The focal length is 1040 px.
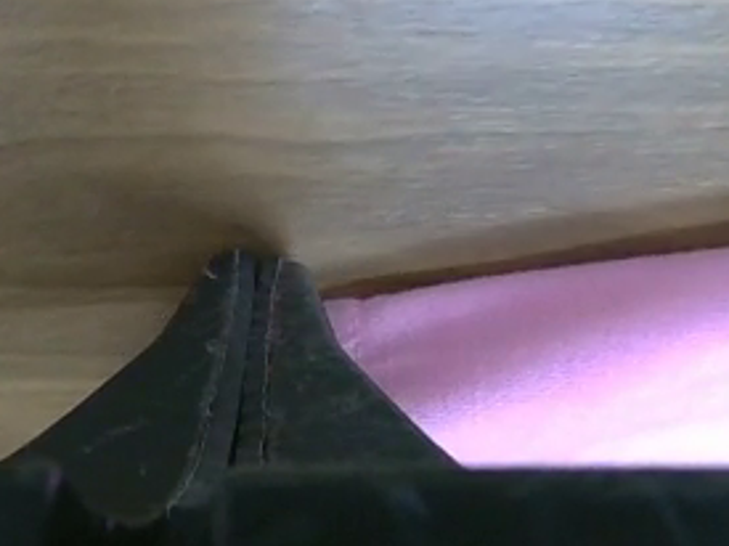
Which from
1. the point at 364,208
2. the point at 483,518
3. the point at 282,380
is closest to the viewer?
the point at 483,518

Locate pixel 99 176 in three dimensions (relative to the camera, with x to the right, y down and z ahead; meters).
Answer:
(-0.035, -0.013, 0.135)

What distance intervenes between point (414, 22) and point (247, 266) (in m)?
0.039

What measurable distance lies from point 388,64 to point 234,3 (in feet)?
0.073

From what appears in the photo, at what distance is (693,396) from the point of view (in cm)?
18.1

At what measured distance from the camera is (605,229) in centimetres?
16.1

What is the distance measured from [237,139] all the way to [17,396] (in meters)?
0.055

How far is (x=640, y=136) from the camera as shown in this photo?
0.151 meters

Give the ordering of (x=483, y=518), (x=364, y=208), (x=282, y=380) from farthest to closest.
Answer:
(x=364, y=208) → (x=282, y=380) → (x=483, y=518)

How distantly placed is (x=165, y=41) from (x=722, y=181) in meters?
0.087

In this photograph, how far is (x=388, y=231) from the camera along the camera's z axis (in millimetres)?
152

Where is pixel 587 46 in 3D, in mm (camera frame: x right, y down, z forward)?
(30, -31, 139)

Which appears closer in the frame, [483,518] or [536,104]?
[483,518]

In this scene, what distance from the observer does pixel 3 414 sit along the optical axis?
6.23 inches

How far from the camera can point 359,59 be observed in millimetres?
133

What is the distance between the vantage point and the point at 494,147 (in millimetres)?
146

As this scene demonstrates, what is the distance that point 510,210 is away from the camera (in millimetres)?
154

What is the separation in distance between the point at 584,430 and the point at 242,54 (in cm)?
9.1

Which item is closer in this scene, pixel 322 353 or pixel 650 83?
pixel 322 353

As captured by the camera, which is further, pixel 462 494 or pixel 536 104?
pixel 536 104

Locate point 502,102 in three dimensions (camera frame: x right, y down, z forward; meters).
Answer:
(0.019, -0.023, 0.142)

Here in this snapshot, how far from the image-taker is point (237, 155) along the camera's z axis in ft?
0.453

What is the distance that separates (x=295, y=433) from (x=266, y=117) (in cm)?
6.1
